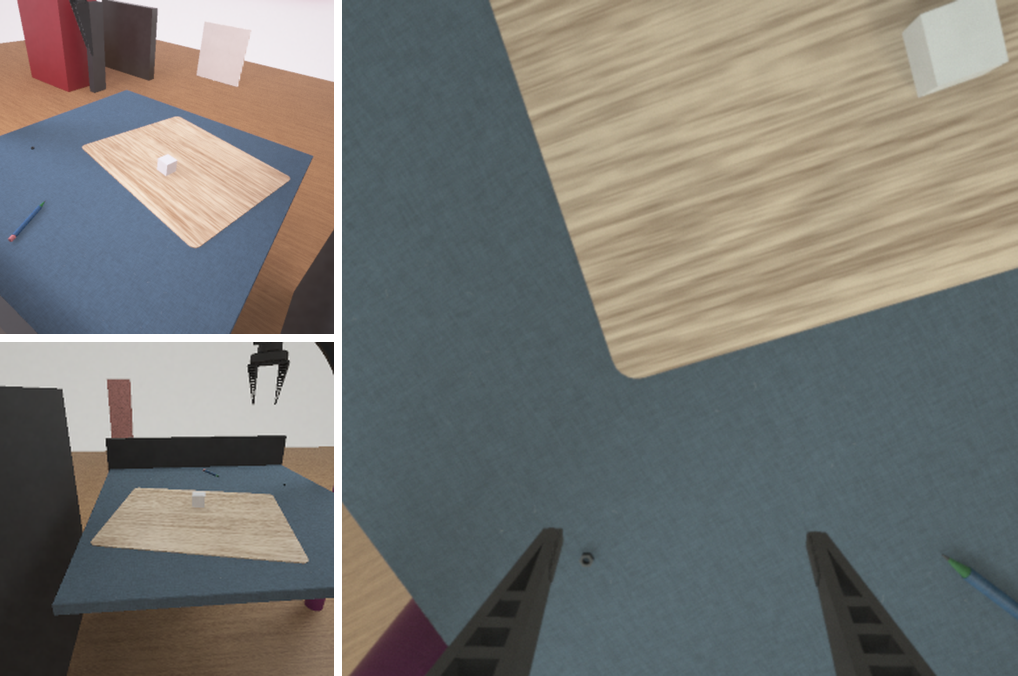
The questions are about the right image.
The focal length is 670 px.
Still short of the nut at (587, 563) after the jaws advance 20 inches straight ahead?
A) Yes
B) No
B
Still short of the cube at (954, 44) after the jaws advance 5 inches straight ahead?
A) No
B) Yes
B
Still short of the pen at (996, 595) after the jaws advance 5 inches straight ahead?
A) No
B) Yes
B
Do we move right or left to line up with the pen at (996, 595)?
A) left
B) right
B
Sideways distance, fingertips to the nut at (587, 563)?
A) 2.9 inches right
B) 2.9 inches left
B
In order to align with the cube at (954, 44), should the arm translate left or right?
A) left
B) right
B
